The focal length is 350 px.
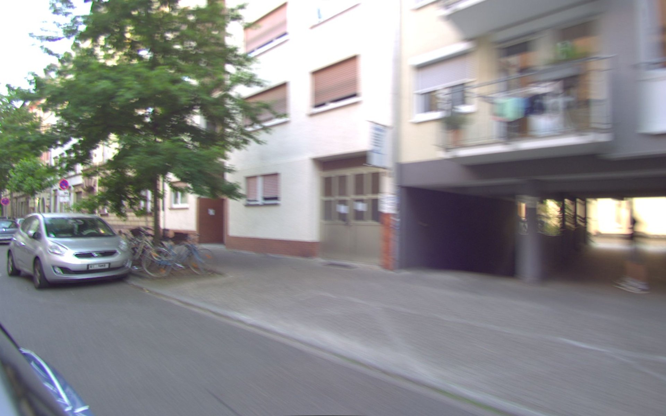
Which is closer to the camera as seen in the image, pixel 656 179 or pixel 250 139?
pixel 656 179

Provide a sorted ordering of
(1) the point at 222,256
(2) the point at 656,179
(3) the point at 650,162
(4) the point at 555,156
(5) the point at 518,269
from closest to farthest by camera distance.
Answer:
(3) the point at 650,162, (4) the point at 555,156, (2) the point at 656,179, (1) the point at 222,256, (5) the point at 518,269

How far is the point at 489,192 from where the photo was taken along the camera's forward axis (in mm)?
11559

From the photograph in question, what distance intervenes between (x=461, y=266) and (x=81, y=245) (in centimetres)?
1058

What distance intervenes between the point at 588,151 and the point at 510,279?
37.4 ft

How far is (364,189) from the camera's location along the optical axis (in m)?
9.88

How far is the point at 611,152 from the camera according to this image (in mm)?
5654

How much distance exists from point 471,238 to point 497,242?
3240mm

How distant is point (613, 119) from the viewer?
17.0ft

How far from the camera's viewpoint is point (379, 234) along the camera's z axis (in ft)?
31.3

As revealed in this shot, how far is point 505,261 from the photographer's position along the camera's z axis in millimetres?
15522

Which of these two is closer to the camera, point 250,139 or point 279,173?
point 279,173

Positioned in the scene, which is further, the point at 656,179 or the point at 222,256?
the point at 222,256

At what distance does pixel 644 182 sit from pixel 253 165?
38.6 ft

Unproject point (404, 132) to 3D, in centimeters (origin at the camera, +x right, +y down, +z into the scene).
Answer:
(192, -181, 870)

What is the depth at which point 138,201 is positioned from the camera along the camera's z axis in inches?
450

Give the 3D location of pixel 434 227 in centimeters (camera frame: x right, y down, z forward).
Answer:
(309, 57, 1006)

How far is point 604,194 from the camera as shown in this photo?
12.2 meters

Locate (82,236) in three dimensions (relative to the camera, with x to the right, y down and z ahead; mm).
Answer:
(-5501, 647, 7767)

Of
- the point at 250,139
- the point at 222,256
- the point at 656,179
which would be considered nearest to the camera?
the point at 656,179

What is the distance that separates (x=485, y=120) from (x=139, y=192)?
35.7 feet

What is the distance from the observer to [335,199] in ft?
34.8

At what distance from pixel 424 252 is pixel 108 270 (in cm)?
770
